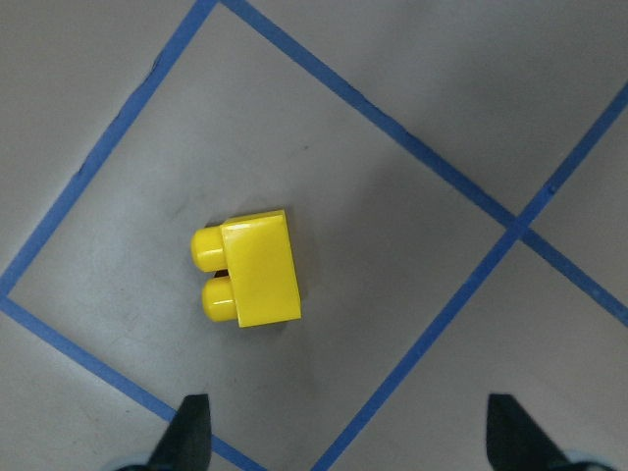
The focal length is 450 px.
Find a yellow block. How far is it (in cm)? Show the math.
Position in the image: (249, 245)
Opposite edges: (235, 217), (254, 325)
Size in pixels = √((254 − 235)² + (325 − 217)²) = 110 px
Real size ≈ 6.3 cm
Distance = focal length × real size / size in pixels = 450 × 6.3 / 110 = 25.8 cm
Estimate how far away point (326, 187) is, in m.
0.280
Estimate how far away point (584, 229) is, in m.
0.293
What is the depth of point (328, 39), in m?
0.266
